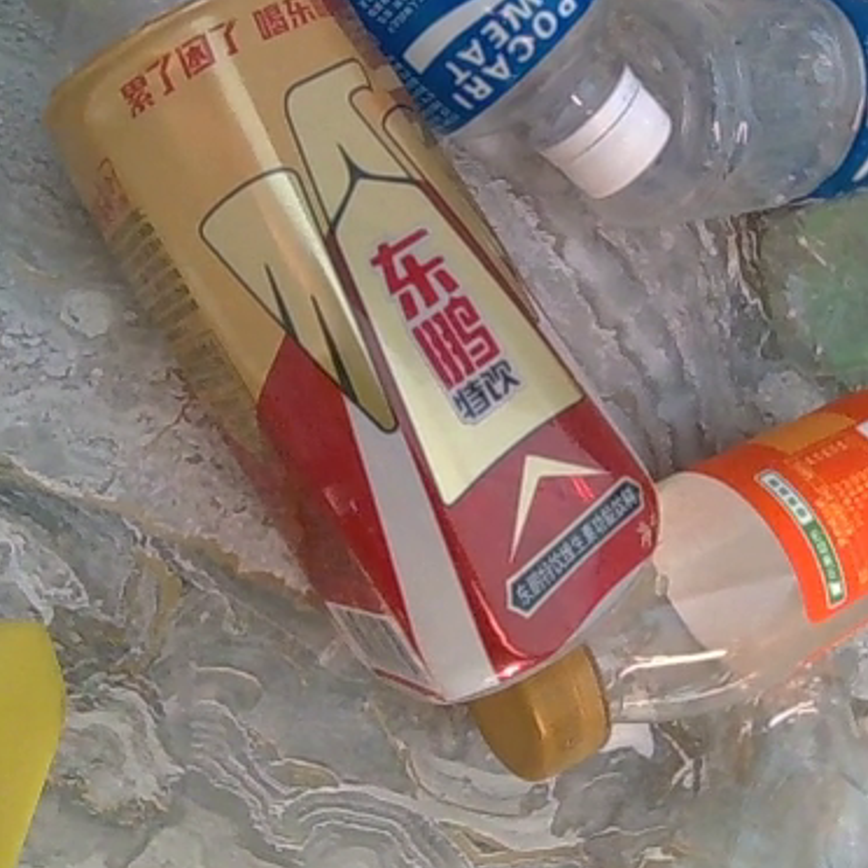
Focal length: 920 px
If the photo is rotated 90 degrees clockwise, which ends up farther left: the red-and-gold bottle seen at 365,353 or the orange-label bottle seen at 831,516? The orange-label bottle.
Counting objects from the left edge of the photo, would the red-and-gold bottle seen at 365,353 be counted before the orange-label bottle seen at 831,516? Yes.
If a reach ended at the red-and-gold bottle seen at 365,353 instead of the orange-label bottle seen at 831,516, which way must the arm go to fix it, right or left? Right.
